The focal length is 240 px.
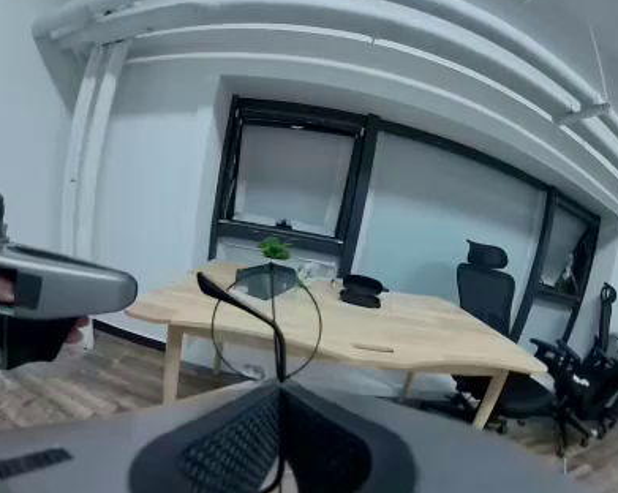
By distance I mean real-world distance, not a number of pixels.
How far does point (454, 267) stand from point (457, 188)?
0.600 m

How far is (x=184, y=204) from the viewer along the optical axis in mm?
1236

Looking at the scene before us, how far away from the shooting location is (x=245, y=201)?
1.692 metres

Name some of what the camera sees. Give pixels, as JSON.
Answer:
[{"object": "glasses", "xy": [239, 305]}]

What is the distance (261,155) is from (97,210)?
1.176m

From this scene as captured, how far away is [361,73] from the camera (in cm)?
120.0

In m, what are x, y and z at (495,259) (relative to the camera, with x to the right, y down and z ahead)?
(1.239, 0.070, 1.377)

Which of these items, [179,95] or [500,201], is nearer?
[179,95]

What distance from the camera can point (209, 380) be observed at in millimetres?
1242

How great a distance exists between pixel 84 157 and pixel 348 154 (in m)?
1.656

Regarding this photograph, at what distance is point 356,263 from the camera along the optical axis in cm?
168.7

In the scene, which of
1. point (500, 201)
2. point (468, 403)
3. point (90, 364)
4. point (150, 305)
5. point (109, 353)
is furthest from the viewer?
point (500, 201)

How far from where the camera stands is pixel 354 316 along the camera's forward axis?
81.1 centimetres

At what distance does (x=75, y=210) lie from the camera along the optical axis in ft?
3.323

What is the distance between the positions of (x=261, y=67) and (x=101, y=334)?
207.9 cm

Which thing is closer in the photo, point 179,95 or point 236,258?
point 179,95

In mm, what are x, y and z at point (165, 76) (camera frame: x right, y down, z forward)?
(-842, -1048, 1139)

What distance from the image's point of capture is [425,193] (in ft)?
5.388
